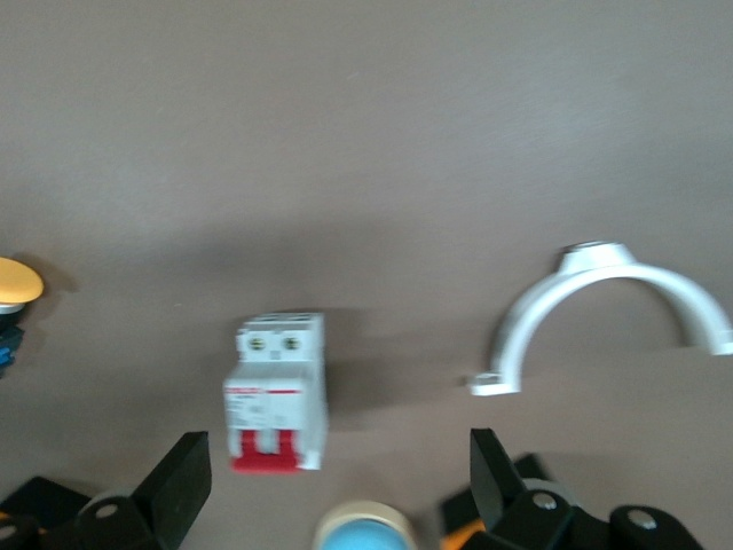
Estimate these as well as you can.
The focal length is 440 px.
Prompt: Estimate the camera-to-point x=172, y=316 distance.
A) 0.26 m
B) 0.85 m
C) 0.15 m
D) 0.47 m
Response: A) 0.26 m

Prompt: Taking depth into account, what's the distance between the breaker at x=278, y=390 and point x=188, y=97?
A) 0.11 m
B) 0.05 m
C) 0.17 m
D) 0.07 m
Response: C) 0.17 m

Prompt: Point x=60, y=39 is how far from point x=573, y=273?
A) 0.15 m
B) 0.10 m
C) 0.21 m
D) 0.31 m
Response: D) 0.31 m

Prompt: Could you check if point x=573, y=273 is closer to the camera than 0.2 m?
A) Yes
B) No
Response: B) No

